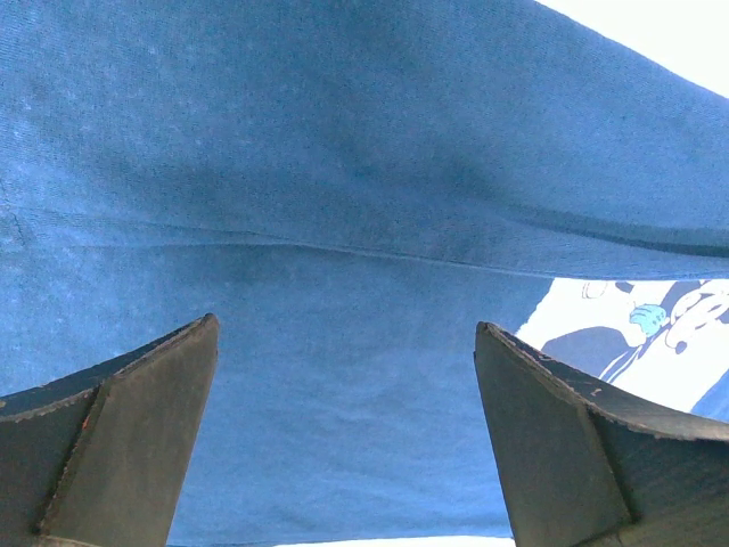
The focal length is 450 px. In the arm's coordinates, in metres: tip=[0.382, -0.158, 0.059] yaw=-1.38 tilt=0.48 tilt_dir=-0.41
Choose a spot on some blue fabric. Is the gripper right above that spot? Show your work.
Blue fabric: pixel (355, 179)
Spot straight below the gripper: (319, 268)
Error right in the image ~ 0.015 m
Error up in the image ~ 0.038 m
Image right, in the arm's axes = (cos(yaw), sin(yaw)) = (cos(-1.38), sin(-1.38)) = (0.190, -0.982)
Image up, in the arm's axes = (-sin(yaw), cos(yaw)) = (0.982, 0.190)
Move = error right * image right + error up * image up = 0.015 * (0.190, -0.982) + 0.038 * (0.982, 0.190) = (0.040, -0.008) m
Goal = tip + move = (0.382, -0.158) + (0.040, -0.008) = (0.422, -0.166) m
Distance to move = sqrt(0.040**2 + (-0.008)**2) = 0.041 m
Lined up (within 0.02 m)? 0.041 >= 0.02, so no
